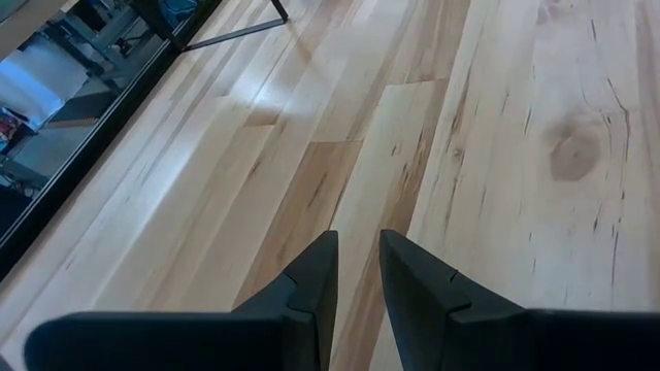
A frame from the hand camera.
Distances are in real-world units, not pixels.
What's the distance between the point at (119, 46) and the point at (126, 141)?

358.9 centimetres

Can you estimate how far the point at (187, 216) is from the point at (30, 220)?

24.9 centimetres

farther from camera: the point at (126, 141) than the point at (370, 310)?

yes

What is the distance between the camera and the point at (119, 46)?

319.9 centimetres

The point at (187, 216) farther than the point at (360, 131) by?

3.7 centimetres

is the point at (30, 220) further away than 60 centimetres from cam

no

